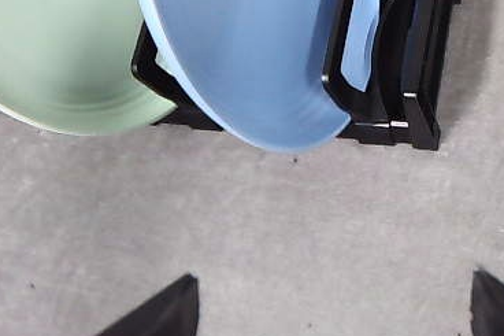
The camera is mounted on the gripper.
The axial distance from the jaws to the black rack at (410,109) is 20.8 centimetres.
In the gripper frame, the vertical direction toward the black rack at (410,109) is down.
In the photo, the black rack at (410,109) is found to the right of the gripper.
